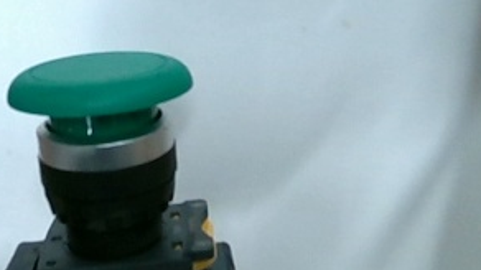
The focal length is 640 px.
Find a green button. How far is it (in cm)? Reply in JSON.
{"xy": [99, 86], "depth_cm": 12.7}
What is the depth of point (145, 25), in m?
0.213
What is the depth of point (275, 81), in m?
0.217
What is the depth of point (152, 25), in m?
0.213
